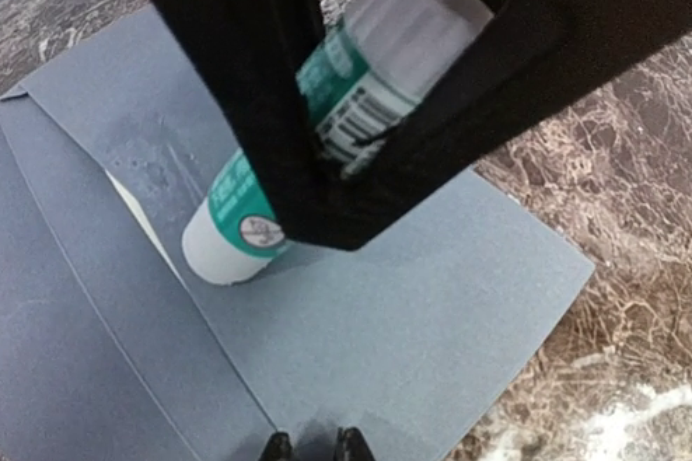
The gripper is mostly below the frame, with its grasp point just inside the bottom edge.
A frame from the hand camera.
### how far r the fingers from the glue stick
A. 279 millimetres
B. 126 millimetres
C. 85 millimetres
D. 187 millimetres
C

### Quick check: fingertips to the grey envelope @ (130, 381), along the approach axis, how far in millimetres?
18 millimetres

### How far left or right should I steer the arm to line up with the grey envelope?
A. 46 millimetres right
B. 46 millimetres left
B

